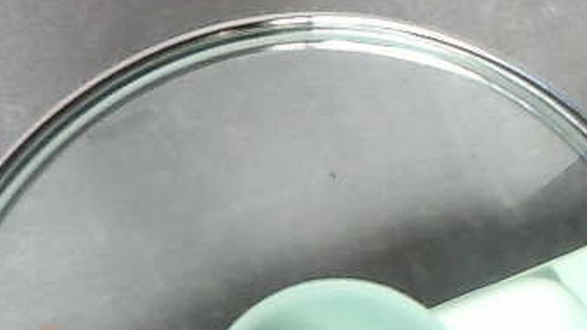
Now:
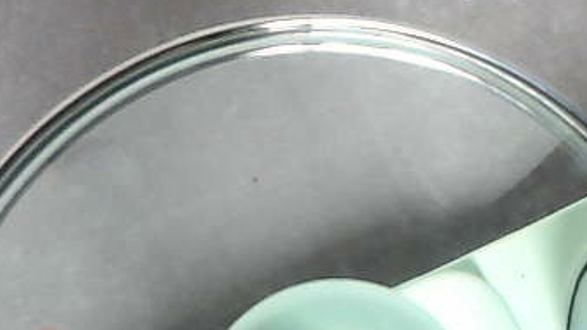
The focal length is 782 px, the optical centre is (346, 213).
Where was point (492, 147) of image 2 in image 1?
[569, 157]
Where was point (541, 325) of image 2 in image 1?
out of view
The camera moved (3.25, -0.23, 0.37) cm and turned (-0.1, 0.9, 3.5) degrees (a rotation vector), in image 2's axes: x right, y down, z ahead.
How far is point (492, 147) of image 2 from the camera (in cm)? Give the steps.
Match in image 1: (569, 157)
Lens distortion: small
Without the rotation = (569, 157) rotated by (0.1, -0.9, -3.5) degrees = (552, 143)
Parallax in x = 552 - 492 = 60 px
Pixels from centre = 552 - 346 = 206 px
Depth = (focal length * move right - pixels from centre * move ahead) / parallax = (782 * 3.25 - 206 * 0.37) / 60 = (2541.5 - 76.22) / 60 = 2465.28 / 60 = 41.1 cm
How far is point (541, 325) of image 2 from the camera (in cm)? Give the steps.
Match in image 1: out of view, so can't triangulate
Depth by eye ≈ 34.3 cm
